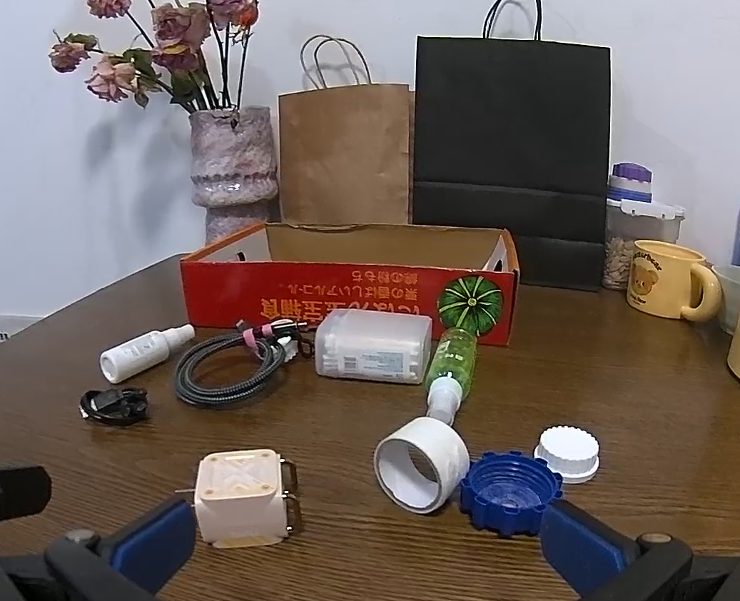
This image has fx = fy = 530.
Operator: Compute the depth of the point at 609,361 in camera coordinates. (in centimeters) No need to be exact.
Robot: Its depth is about 45 centimeters.
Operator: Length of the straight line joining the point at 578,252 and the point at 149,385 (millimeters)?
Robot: Roughly 537 millimeters.
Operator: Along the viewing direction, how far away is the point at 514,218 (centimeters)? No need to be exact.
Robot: Approximately 67 centimeters.
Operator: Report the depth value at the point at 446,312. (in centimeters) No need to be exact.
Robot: 48 centimeters from the camera.
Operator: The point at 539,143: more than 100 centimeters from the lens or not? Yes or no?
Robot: No
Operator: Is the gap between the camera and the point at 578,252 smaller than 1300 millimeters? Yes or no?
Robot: Yes
